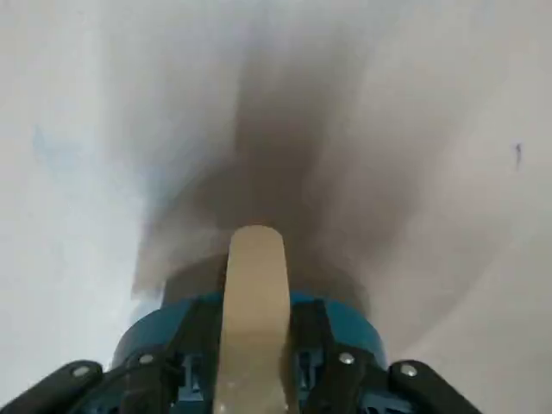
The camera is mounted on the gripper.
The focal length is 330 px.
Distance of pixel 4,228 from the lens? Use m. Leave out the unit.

0.223

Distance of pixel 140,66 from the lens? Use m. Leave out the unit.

0.178

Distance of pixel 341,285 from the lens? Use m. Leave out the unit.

0.291

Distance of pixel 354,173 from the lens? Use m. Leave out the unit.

0.230

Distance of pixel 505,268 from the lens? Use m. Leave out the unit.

0.303

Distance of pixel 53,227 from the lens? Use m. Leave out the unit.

0.226

